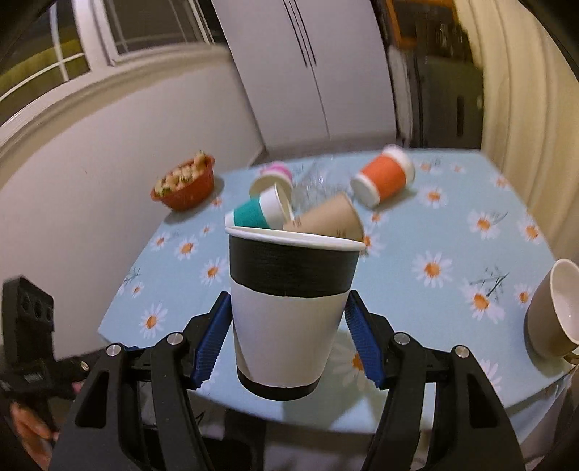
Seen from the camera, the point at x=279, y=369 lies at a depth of 97 mm.
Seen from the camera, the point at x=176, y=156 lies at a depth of 854 mm.
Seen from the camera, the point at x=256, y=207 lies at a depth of 302 mm.
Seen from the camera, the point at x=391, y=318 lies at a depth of 203 mm.
